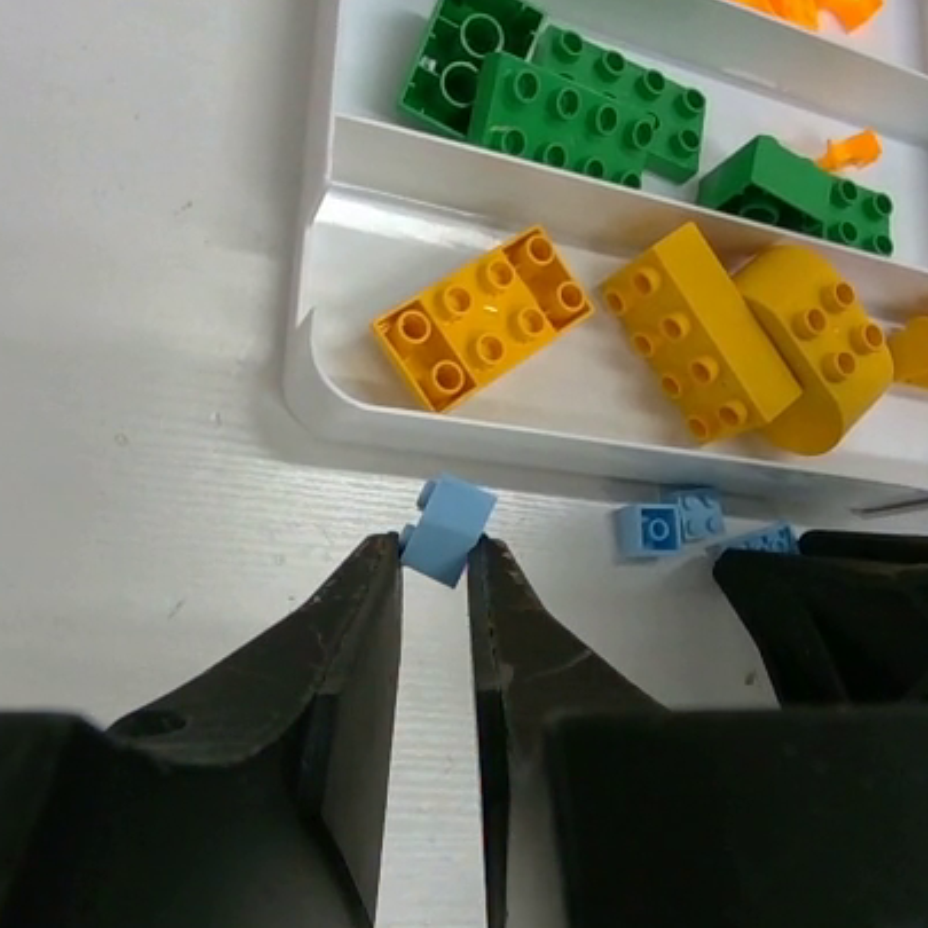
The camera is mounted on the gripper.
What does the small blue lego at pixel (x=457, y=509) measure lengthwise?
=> 0.6 inches
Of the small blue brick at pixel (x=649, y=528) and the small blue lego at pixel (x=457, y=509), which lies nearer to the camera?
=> the small blue lego
